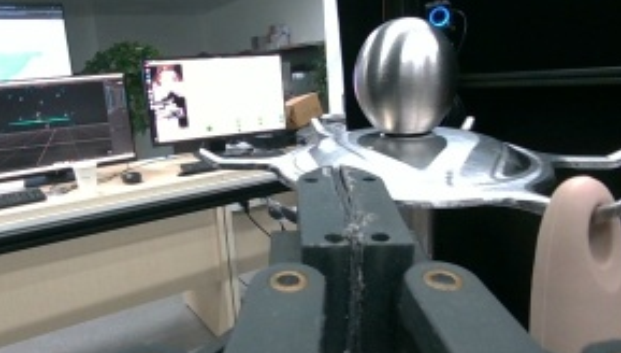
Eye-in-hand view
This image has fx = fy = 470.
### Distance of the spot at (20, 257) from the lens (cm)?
approximately 137.6 cm

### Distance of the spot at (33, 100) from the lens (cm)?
approximately 163.2 cm

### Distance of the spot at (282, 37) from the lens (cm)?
approximately 621.5 cm

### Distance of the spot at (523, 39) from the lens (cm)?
approximately 121.3 cm

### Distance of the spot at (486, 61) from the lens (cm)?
approximately 130.1 cm

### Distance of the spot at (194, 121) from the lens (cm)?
approximately 192.6 cm

